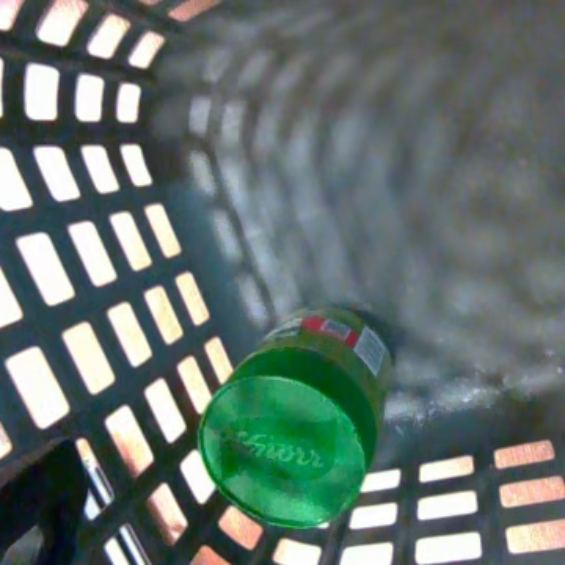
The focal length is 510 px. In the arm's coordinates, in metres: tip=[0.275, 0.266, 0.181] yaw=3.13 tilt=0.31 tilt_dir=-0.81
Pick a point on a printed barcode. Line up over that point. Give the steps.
Printed barcode: pixel (368, 350)
Going straight down, the gripper lands at: (410, 279)
Error right in the picture ≈ -0.015 m
Error up in the picture ≈ -0.025 m
Picture right, in the arm's axes = (cos(yaw), sin(yaw)) = (cos(3.13), sin(3.13)) = (-1.000, 0.012)
Picture up, in the arm's axes = (-sin(yaw), cos(yaw)) = (-0.012, -1.000)
Move = error right * picture right + error up * picture up = -0.015 * (-1.000, 0.012) + (-0.025) * (-0.012, -1.000) = (0.015, 0.025) m
New position = tip + move = (0.275, 0.266) + (0.015, 0.025) = (0.290, 0.291) m
Length of the move = sqrt(0.015^2 + 0.025^2) = 0.029 m
Lined up before moving (within 0.02 m)? 0.029 >= 0.02, so no
